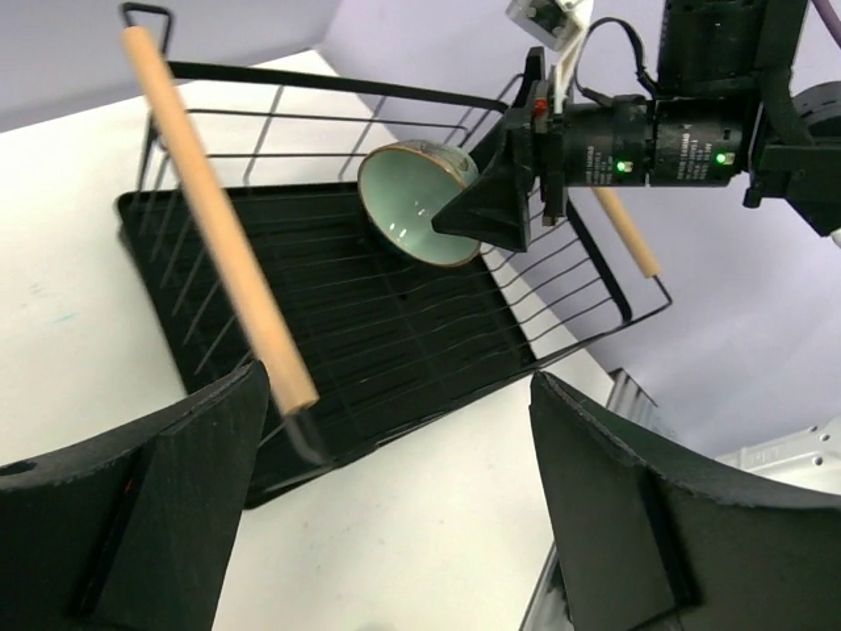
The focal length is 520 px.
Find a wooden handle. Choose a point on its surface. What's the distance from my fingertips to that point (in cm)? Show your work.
Where the fingertips would meet: at (398, 380), depth ≈ 14.9 cm
Wooden handle: at (264, 325), depth ≈ 26.1 cm
Ahead = object depth - fingertip depth = 26.1 - 14.9 = 11.2 cm
Right of the fingertips ≈ -7.2 cm
Down from the fingertips ≈ -1.4 cm
Distance = √(ahead² + right² + down²) = √(11.2² + (-7.2)² + (-1.4)²) = 13.4 cm
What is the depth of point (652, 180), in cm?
33.8
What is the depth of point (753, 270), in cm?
66.2
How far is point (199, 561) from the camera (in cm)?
10.5
